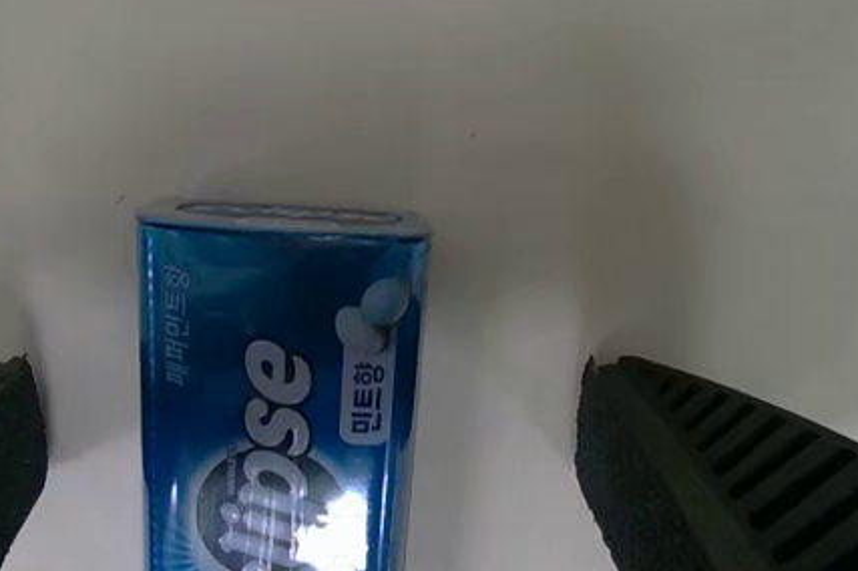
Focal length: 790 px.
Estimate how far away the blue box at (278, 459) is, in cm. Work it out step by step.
Actual size ≈ 3.6 cm
Edges: (146, 452), (409, 467)
Apparent size = √((409 - 146)² + (467 - 452)²) = 263 px
Depth = focal length · actual size / apparent size = 790 · 3.6 / 263 = 10.8 cm
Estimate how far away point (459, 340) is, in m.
0.126
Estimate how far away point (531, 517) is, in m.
0.134
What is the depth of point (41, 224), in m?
0.120
